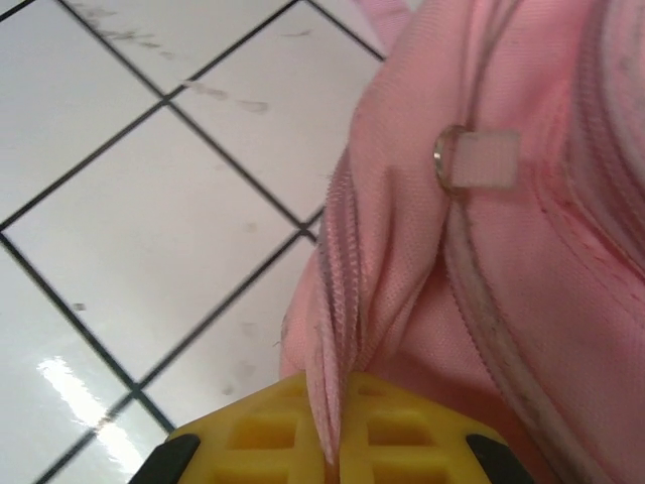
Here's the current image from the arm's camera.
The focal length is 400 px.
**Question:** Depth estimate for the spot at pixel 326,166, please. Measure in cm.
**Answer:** The depth is 19.7 cm.

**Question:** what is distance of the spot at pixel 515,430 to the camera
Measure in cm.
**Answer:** About 14.1 cm.

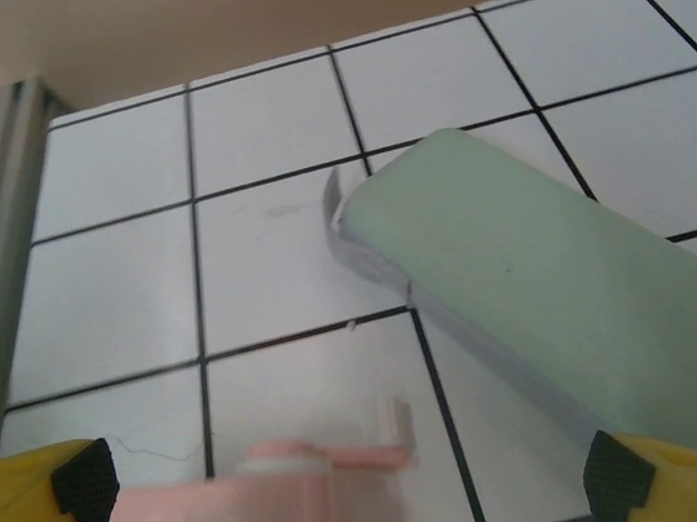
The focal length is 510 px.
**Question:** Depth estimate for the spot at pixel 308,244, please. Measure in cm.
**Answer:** The depth is 26.2 cm.

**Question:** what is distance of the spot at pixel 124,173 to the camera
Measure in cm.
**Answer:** About 31.2 cm.

